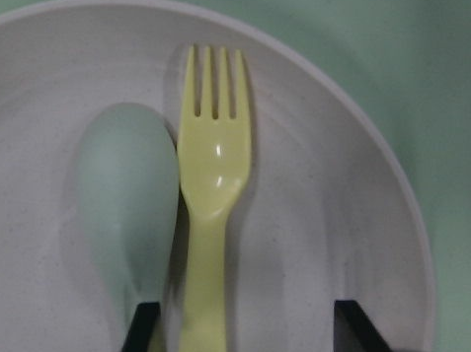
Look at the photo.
I'm teleoperating. How do I nudge the gripper in its own frame to get to the fork seen at (215, 134)? In cm, please. Answer in a sentence. Answer: Expressed in the hand's own frame, the displacement to the fork seen at (215, 134) is 1.1 centimetres to the left, 6.6 centimetres up and 0.6 centimetres forward.
Give the straight-line distance between the plate seen at (0, 294) and the tool tip. In cm, please. Answer in a sentence. Answer: The Euclidean distance from the gripper fingertips to the plate seen at (0, 294) is 9.5 centimetres.
